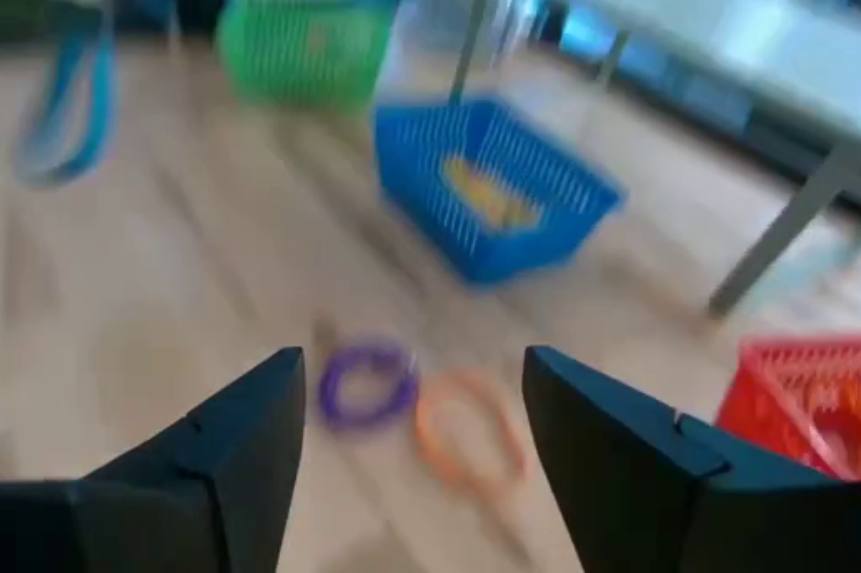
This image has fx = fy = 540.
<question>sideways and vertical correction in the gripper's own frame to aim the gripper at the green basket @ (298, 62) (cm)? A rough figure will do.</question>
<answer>8cm to the left, then 6cm up</answer>
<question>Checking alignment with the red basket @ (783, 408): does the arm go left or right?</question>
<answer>right</answer>
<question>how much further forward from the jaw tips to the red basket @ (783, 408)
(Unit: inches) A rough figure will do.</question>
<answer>4in</answer>
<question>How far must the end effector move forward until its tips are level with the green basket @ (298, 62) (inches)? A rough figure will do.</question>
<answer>16in</answer>
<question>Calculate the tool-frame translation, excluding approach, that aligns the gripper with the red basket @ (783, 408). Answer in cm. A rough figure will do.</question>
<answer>17cm to the right, then 9cm down</answer>
